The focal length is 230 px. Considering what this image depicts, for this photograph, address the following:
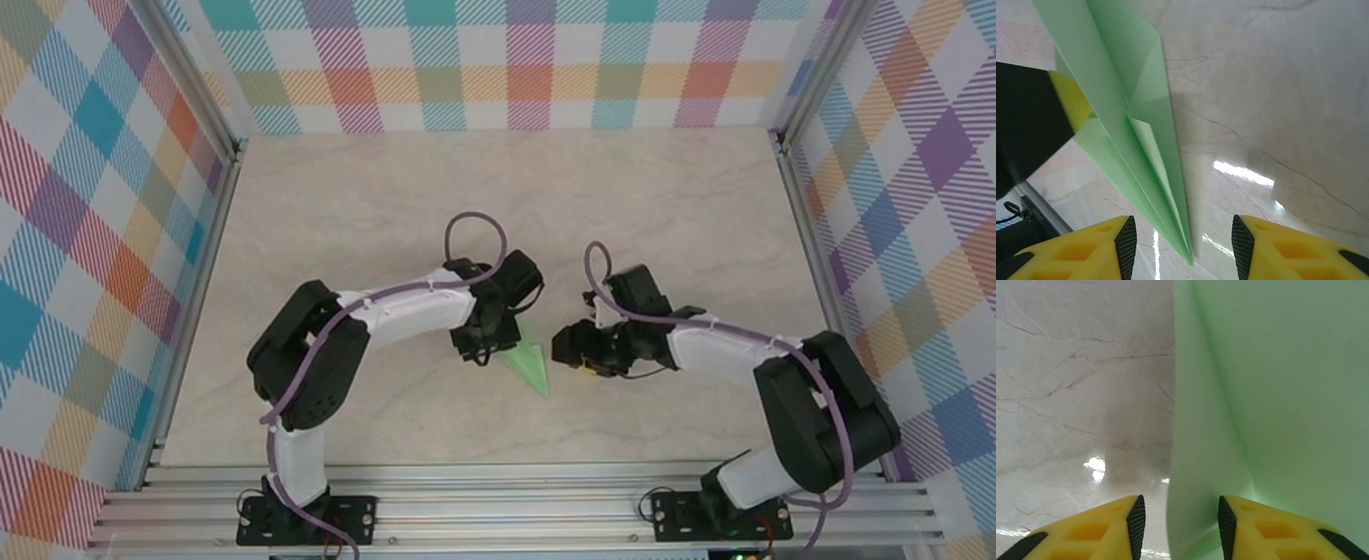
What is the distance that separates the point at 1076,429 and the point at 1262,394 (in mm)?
80

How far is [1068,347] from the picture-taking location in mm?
87

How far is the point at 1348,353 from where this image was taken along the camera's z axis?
3.63 inches

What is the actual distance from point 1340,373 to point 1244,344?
4.3cm

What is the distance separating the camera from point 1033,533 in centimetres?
6.2

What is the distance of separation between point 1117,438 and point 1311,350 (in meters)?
0.088

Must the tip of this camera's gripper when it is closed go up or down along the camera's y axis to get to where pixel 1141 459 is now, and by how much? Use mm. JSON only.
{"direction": "up", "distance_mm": 18}

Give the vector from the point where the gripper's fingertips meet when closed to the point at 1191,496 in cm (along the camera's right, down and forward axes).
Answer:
(0.5, -0.1, 1.1)

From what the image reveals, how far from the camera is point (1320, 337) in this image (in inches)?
3.54

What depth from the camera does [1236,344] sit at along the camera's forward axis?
0.090 meters

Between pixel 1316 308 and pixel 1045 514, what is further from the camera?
pixel 1045 514

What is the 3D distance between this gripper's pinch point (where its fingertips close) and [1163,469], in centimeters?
1.9

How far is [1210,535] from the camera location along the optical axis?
107 millimetres

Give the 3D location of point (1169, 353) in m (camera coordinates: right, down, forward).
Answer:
(-0.004, -0.026, 0.090)

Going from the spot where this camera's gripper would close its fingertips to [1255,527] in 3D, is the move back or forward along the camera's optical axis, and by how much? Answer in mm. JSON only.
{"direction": "back", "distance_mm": 28}

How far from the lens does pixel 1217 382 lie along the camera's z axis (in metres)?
0.095

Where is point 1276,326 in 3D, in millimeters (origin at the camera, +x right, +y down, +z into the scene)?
(38, -37, 88)

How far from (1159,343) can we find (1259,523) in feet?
0.235

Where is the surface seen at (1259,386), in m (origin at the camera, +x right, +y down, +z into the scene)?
(0.034, -0.014, 0.096)

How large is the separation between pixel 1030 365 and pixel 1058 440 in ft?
0.104

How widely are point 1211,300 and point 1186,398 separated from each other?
0.124ft

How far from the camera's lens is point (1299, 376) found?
0.095m

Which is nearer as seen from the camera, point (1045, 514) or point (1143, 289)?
point (1143, 289)

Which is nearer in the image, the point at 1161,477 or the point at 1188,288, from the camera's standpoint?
the point at 1188,288

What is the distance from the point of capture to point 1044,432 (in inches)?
3.76
